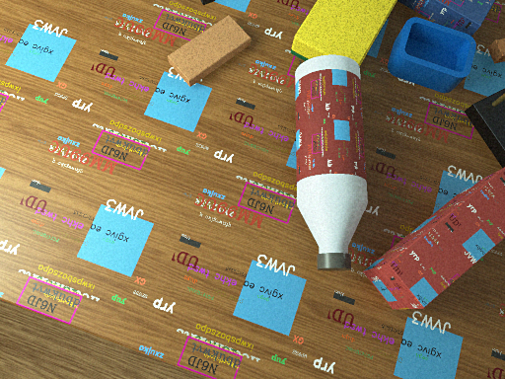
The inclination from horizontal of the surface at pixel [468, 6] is 0 degrees.
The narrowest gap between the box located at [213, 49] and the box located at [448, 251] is 10 inches.
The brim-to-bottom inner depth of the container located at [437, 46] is 1 inch.
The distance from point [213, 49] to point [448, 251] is 12 inches.
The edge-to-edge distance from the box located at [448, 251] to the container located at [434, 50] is 4 inches.
